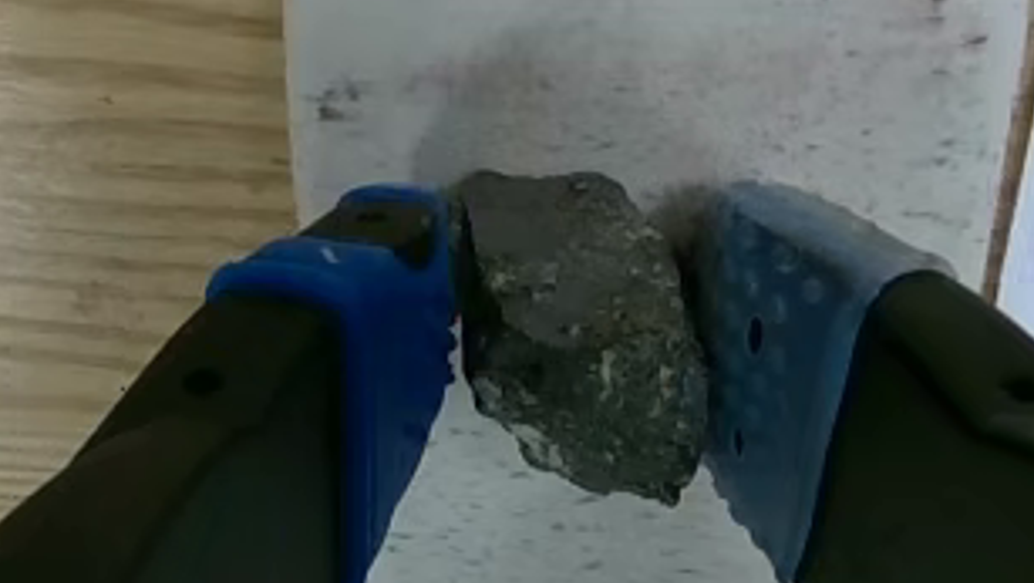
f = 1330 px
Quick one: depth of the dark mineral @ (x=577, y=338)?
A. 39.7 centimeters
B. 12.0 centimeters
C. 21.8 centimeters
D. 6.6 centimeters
B
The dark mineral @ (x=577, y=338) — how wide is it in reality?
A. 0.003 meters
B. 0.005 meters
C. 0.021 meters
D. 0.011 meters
C
